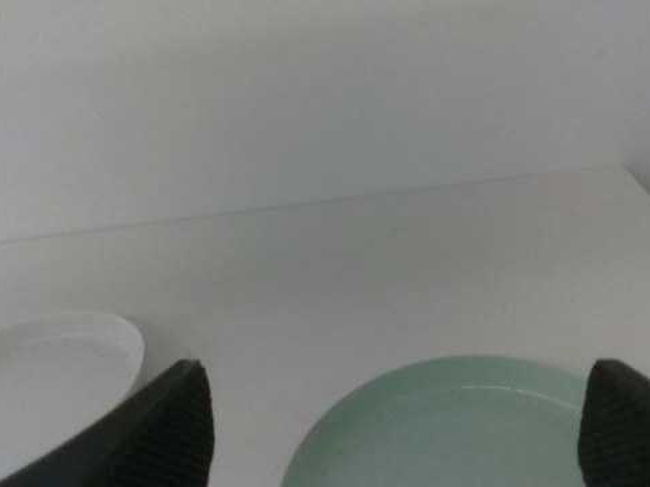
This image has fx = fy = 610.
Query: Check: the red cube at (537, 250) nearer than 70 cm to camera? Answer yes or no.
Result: There isn't a red cube in this view.
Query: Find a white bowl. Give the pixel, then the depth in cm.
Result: (25, 386), 44 cm
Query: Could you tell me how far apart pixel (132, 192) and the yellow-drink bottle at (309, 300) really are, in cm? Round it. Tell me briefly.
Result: I don't see a yellow-drink bottle.
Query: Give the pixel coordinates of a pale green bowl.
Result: (452, 433)
